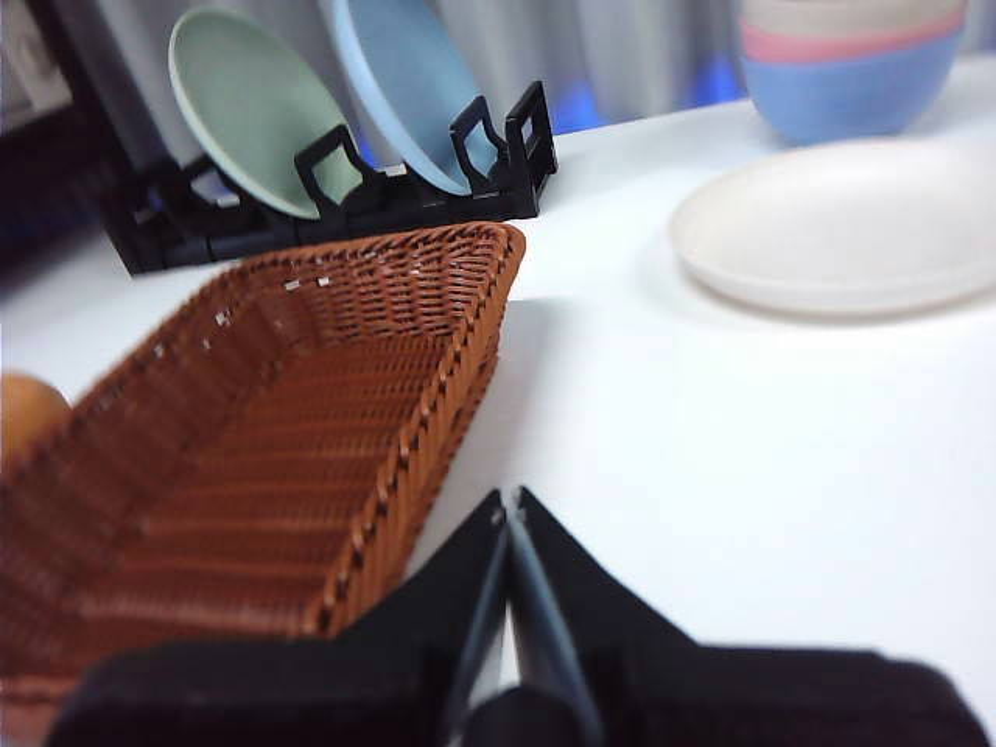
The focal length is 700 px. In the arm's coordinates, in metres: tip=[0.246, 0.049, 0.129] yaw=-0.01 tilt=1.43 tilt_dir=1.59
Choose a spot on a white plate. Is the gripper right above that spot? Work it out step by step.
White plate: at (847, 220)
Spot straight below the gripper: below the image
Offset right in the image: about 0.193 m
Offset up in the image: about 0.320 m
Image right, in the arm's axes = (cos(yaw), sin(yaw)) = (cos(-0.01), sin(-0.01)) = (1.000, -0.010)
Image up, in the arm's axes = (-sin(yaw), cos(yaw)) = (0.010, 1.000)
Move = offset right * image right + offset up * image up = 0.193 * (1.000, -0.010) + 0.320 * (0.010, 1.000) = (0.196, 0.318) m
Goal = tip + move = (0.246, 0.049) + (0.196, 0.318) = (0.442, 0.367) m
Length of the move = sqrt(0.196^2 + 0.318^2) = 0.374 m
Lined up (within 0.02 m)? 0.374 >= 0.02, so no
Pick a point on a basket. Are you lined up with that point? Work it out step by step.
Basket: at (266, 452)
Spot straight below the gripper: below the image
Offset right in the image: about -0.153 m
Offset up in the image: about 0.195 m
Image right, in the arm's axes = (cos(yaw), sin(yaw)) = (cos(-0.01), sin(-0.01)) = (1.000, -0.010)
Image up, in the arm's axes = (-sin(yaw), cos(yaw)) = (0.010, 1.000)
Move = offset right * image right + offset up * image up = -0.153 * (1.000, -0.010) + 0.195 * (0.010, 1.000) = (-0.151, 0.197) m
Goal = tip + move = (0.246, 0.049) + (-0.151, 0.197) = (0.095, 0.246) m
Length of the move = sqrt((-0.151)^2 + 0.197^2) = 0.248 m
Lined up (within 0.02 m)? 0.248 >= 0.02, so no
